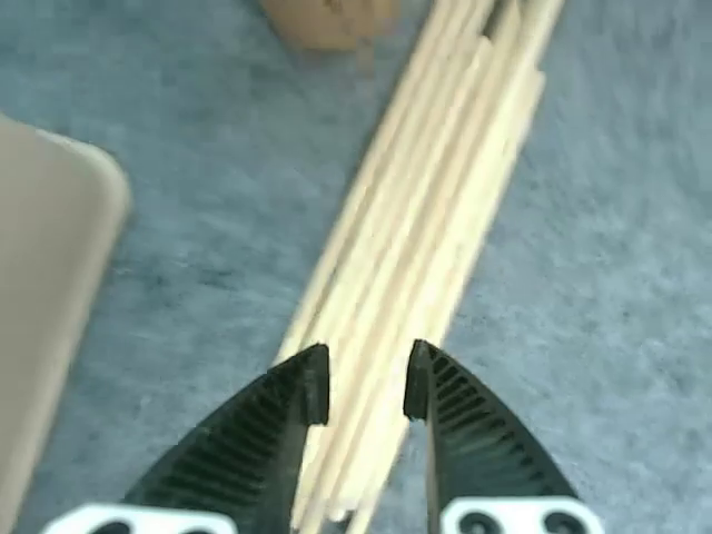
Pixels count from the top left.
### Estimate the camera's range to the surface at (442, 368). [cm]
11.8 cm.

